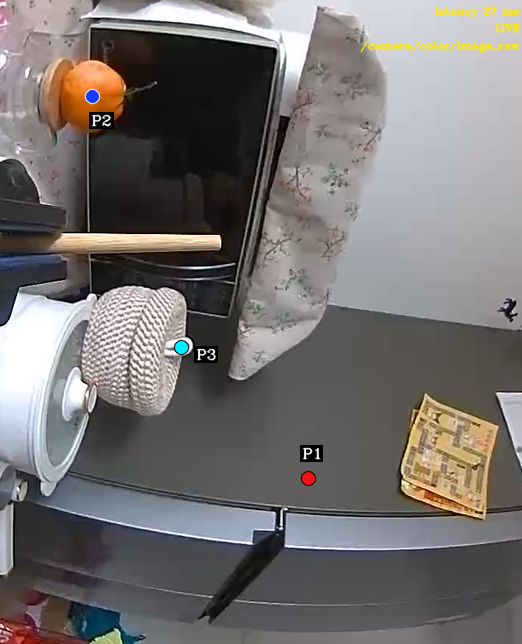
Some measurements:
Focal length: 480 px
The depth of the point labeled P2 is 18 in.
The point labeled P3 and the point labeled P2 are 14 in apart.
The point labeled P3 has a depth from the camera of 26 in.
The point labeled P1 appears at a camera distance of 34 in.
